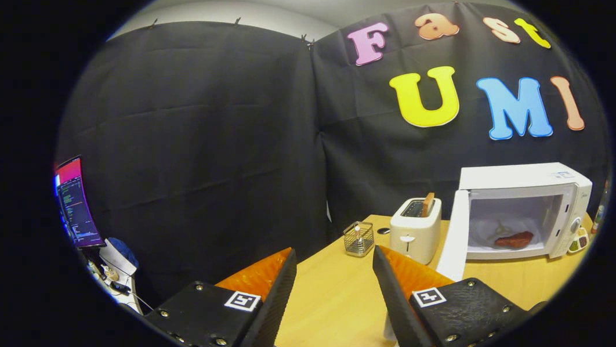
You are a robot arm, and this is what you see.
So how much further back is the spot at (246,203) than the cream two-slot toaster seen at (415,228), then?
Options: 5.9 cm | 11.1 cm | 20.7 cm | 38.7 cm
38.7 cm
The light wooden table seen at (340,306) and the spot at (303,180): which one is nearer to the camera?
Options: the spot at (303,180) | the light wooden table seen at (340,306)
the light wooden table seen at (340,306)
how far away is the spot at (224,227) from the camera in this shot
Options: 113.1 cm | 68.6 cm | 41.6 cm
68.6 cm
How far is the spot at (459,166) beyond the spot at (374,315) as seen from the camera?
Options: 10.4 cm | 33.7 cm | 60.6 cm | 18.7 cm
33.7 cm
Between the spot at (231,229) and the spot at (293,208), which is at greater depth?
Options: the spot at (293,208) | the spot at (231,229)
the spot at (293,208)
